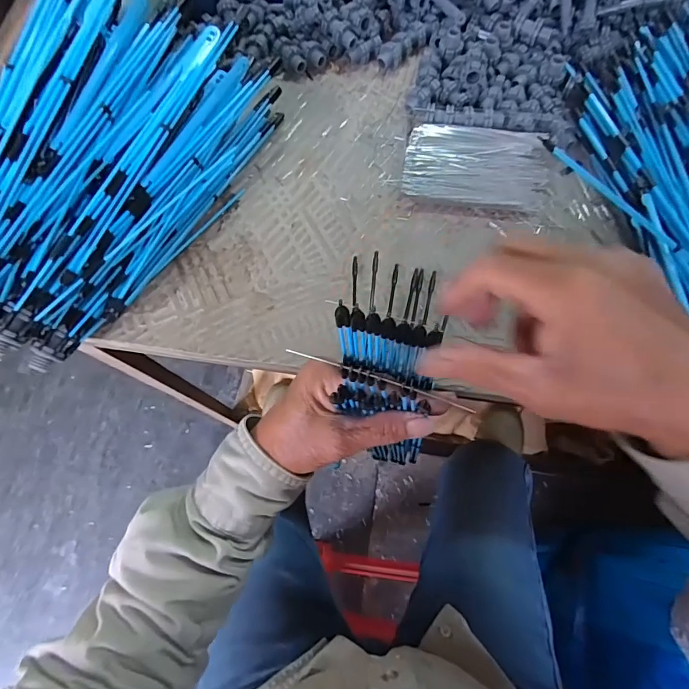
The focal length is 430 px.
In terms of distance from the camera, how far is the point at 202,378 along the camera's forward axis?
111.8cm

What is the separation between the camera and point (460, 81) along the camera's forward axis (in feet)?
1.37

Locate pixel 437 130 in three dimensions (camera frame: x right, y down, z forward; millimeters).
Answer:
(88, -201, 410)

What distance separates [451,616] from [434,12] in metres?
0.63

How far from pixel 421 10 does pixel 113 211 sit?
1.233ft

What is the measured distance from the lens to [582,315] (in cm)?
17.4

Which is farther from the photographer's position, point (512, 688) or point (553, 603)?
point (553, 603)

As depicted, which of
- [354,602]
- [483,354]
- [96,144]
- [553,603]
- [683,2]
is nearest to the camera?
[483,354]

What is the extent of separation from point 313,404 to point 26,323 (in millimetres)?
221

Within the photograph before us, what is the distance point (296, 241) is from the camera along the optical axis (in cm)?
39.6

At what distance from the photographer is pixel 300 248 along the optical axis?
0.39m

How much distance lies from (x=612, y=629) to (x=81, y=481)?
1126 millimetres

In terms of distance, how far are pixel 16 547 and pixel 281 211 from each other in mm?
1107

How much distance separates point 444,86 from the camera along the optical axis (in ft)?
1.39

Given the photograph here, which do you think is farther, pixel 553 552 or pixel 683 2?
pixel 553 552

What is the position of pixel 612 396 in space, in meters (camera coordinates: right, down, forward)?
(0.112, 0.022, 0.182)

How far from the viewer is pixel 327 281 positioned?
38.0 cm

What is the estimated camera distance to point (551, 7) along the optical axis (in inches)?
17.25

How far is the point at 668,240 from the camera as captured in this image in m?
0.34

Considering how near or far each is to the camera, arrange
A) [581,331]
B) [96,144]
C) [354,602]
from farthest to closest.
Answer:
1. [354,602]
2. [96,144]
3. [581,331]

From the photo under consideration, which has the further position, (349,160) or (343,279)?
(349,160)

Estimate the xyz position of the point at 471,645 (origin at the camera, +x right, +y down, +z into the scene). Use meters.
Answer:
(0.128, 0.302, 0.437)
